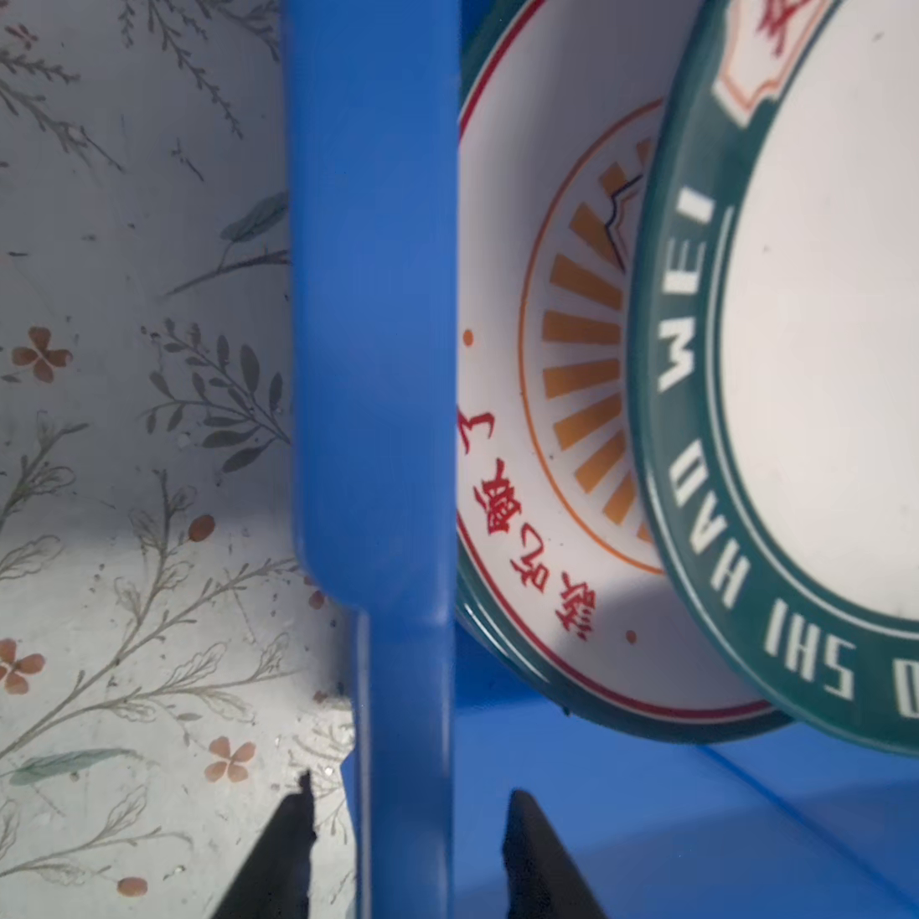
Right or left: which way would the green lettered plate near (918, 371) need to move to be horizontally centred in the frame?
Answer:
left
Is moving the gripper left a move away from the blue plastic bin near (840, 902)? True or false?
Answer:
True.
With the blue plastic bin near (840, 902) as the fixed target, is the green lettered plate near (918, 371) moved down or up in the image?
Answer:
down
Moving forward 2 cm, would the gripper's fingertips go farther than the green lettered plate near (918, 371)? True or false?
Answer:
False.
